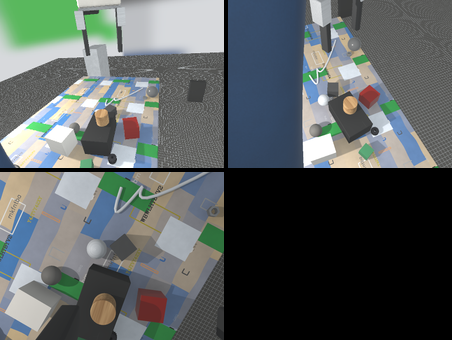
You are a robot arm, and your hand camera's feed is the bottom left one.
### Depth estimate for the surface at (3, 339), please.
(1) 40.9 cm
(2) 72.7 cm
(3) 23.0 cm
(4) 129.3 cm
(1)

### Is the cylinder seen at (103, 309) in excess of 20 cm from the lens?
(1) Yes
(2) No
(1)

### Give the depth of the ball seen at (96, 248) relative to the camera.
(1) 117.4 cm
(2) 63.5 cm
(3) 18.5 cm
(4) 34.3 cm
(4)

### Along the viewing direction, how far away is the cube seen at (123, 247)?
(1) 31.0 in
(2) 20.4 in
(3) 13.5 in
(3)

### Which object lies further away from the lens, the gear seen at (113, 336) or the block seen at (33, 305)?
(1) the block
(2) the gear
(2)

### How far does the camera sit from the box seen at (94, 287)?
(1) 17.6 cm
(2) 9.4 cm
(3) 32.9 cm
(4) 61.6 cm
(3)

